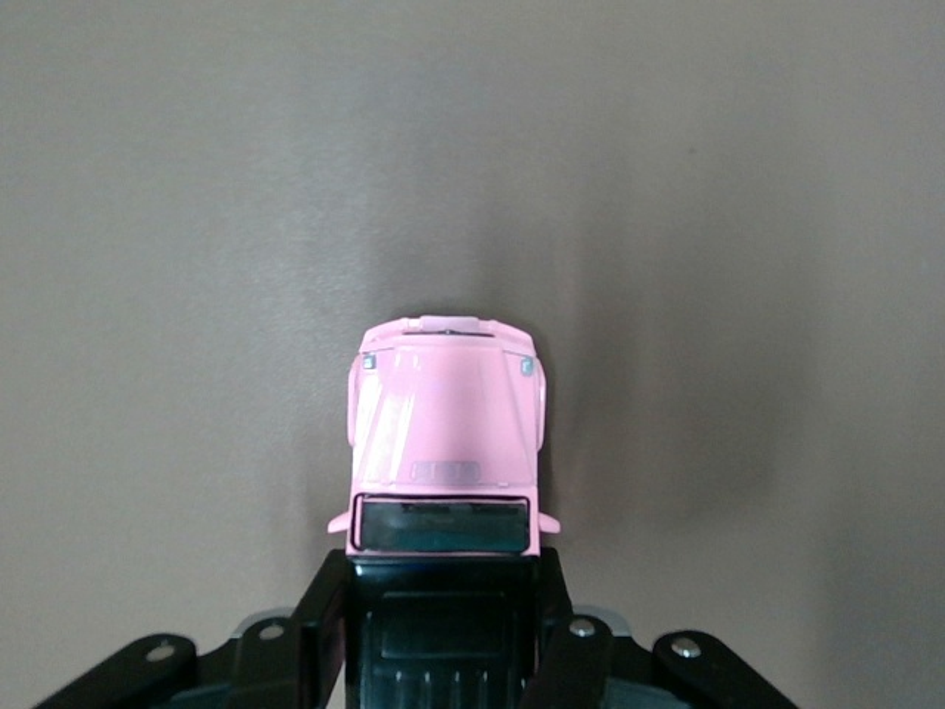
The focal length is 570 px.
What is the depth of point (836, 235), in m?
0.16
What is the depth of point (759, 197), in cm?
16.1
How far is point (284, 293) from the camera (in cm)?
16.2
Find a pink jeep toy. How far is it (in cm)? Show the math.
Pixel: (445, 390)
Endpoints: (443, 316), (443, 553)
Span in the image = 553 - 316 = 237 px
True span ≈ 5.5 cm
Depth = focal length · true span / span in the image = 570 · 5.5 / 237 = 13.2 cm
